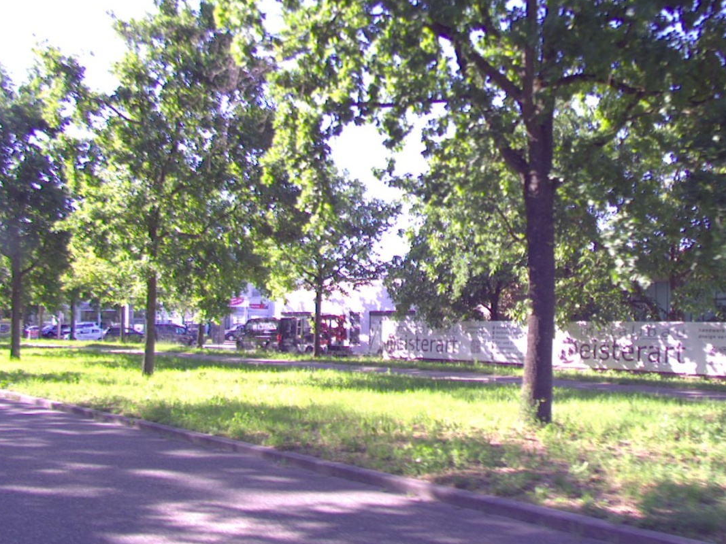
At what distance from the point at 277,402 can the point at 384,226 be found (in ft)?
61.5

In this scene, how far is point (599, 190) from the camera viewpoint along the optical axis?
8.13 m

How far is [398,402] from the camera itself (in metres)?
12.1

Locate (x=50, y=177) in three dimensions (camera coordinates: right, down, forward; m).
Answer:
(-10.64, -3.13, 25.52)

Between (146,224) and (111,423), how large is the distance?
739 cm

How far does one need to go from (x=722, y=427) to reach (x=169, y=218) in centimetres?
1351

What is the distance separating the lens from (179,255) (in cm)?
1670

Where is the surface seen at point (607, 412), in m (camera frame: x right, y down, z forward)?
(3.67, 2.05, 9.74)

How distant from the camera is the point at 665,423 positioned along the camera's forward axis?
8813mm

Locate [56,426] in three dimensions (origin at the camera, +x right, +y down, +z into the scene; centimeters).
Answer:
(-461, 231, 1107)

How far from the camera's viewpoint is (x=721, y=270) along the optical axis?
26.3 ft

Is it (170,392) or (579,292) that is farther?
(579,292)

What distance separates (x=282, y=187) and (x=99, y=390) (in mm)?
6509

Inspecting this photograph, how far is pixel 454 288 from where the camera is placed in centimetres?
2468

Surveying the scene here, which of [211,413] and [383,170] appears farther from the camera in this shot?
[383,170]

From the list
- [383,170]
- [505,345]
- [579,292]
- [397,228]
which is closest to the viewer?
[383,170]

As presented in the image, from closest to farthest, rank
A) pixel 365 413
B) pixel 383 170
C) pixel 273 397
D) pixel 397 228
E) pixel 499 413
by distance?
pixel 499 413
pixel 365 413
pixel 383 170
pixel 273 397
pixel 397 228

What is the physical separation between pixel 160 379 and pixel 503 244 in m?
10.1

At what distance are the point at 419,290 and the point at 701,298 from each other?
12.5 metres

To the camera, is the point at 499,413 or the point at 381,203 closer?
the point at 499,413

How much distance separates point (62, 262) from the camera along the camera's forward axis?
84.9 ft

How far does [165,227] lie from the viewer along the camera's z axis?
17.7 m

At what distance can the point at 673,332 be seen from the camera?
20052mm
